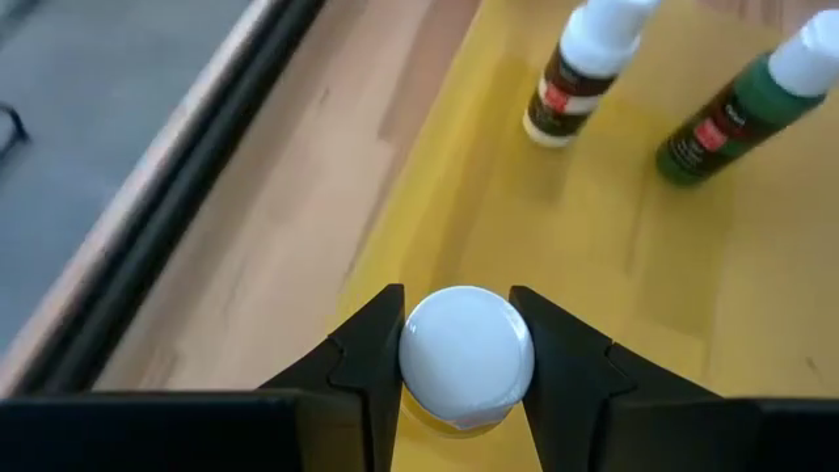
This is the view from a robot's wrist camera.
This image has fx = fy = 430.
The off-center distance of the bottle seen at column 781, row 84 from the gripper centerline is 14.2 cm to the right.
The white cap seen at column 464, row 342 sits 2.6 cm from the gripper's fingertips.
The remaining forward travel before the fingers are even with the bottle seen at column 781, row 84 is 9.5 cm.
